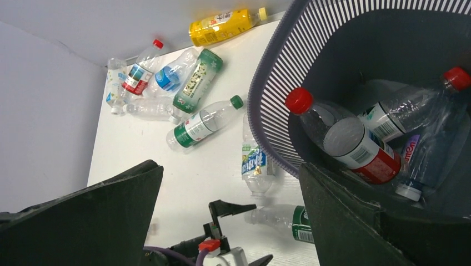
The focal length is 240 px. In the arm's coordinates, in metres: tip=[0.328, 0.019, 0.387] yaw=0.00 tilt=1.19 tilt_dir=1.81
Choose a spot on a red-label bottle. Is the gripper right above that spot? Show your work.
Red-label bottle: at (360, 149)
Spot straight below the gripper: (327, 183)
Gap right in the image ≈ 0.068 m
Gap up in the image ≈ 0.036 m
Image right, in the arm's axes = (cos(yaw), sin(yaw)) = (cos(0.00), sin(0.00)) = (1.000, 0.000)
Image up, in the arm's axes = (-sin(yaw), cos(yaw)) = (0.000, 1.000)
Move = gap right * image right + gap up * image up = 0.068 * (1.000, 0.000) + 0.036 * (0.000, 1.000) = (0.068, 0.036) m
Target = tip + move = (0.328, 0.019) + (0.068, 0.036) = (0.396, 0.055) m
Distance to move = sqrt(0.068^2 + 0.036^2) = 0.077 m
Lined up (within 0.02 m)? 0.077 >= 0.02, so no
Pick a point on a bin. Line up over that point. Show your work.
Bin: at (277, 83)
Spot straight below the gripper: (327, 183)
Gap right in the image ≈ -0.008 m
Gap up in the image ≈ 0.106 m
Image right, in the arm's axes = (cos(yaw), sin(yaw)) = (cos(0.00), sin(0.00)) = (1.000, 0.000)
Image up, in the arm's axes = (-sin(yaw), cos(yaw)) = (0.000, 1.000)
Move = gap right * image right + gap up * image up = -0.008 * (1.000, 0.000) + 0.106 * (0.000, 1.000) = (-0.008, 0.106) m
Target = tip + move = (0.328, 0.019) + (-0.008, 0.106) = (0.320, 0.125) m
Distance to move = sqrt((-0.008)^2 + 0.106^2) = 0.106 m
Lined up before moving (within 0.02 m)? 0.106 >= 0.02, so no
